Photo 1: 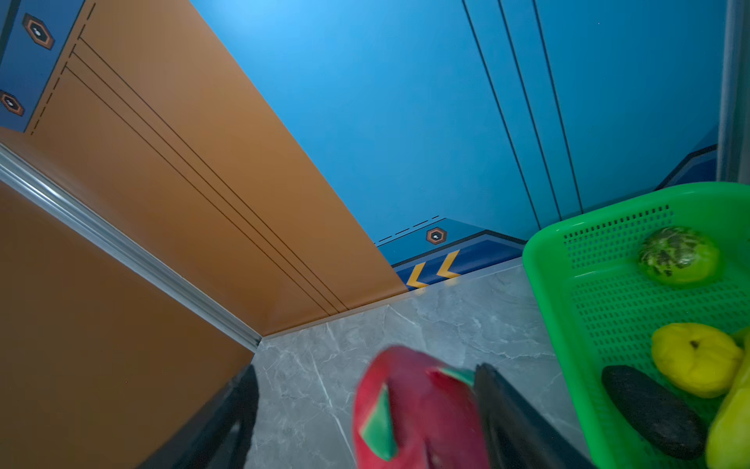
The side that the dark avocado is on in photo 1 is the right.
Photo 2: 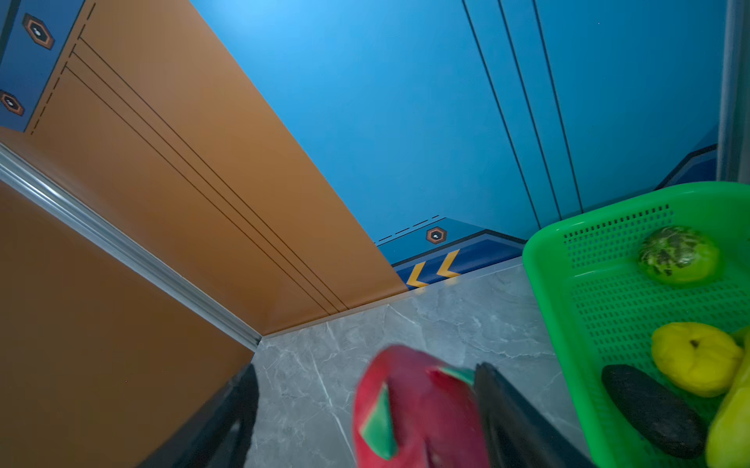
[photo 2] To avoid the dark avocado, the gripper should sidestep left.
